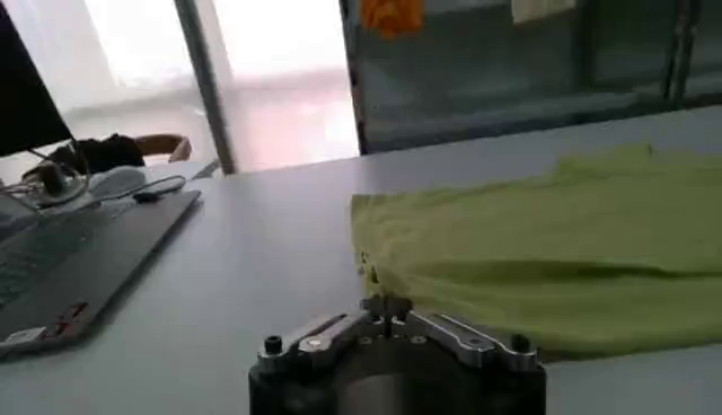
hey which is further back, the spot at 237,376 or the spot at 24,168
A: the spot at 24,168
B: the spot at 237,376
A

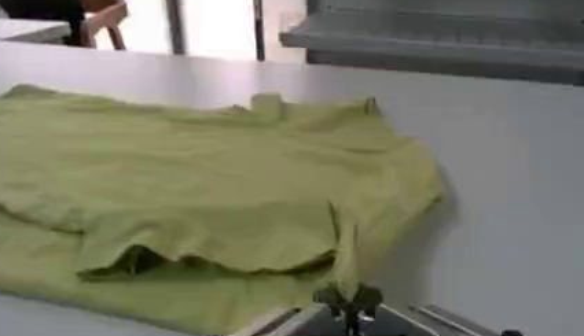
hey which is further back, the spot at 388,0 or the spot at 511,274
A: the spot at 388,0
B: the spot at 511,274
A

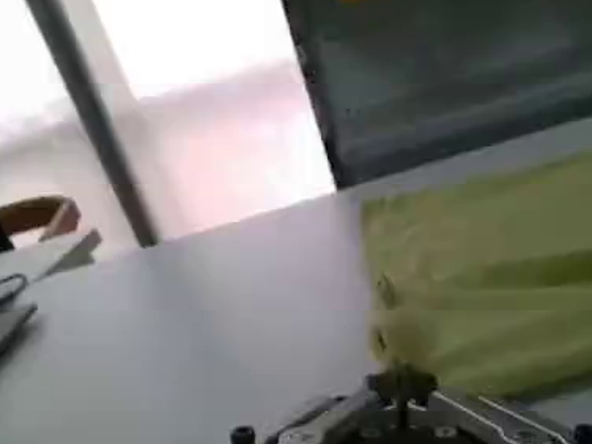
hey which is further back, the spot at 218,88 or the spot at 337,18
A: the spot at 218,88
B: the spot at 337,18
A

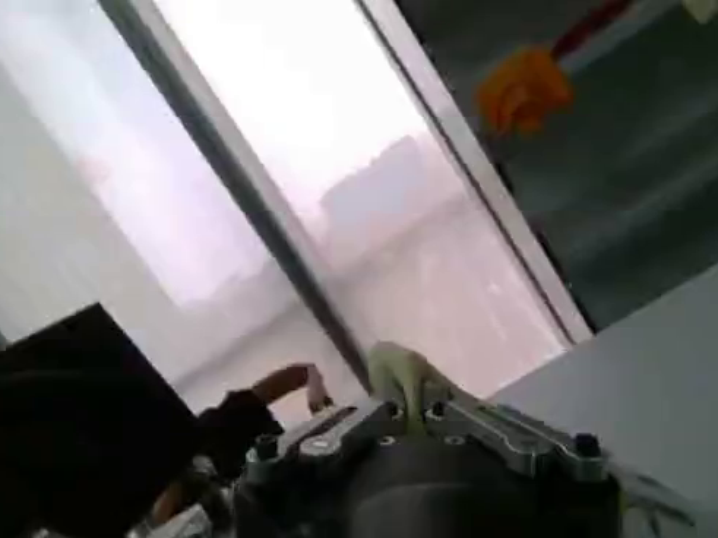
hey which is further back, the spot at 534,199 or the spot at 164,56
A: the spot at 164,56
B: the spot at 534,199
A

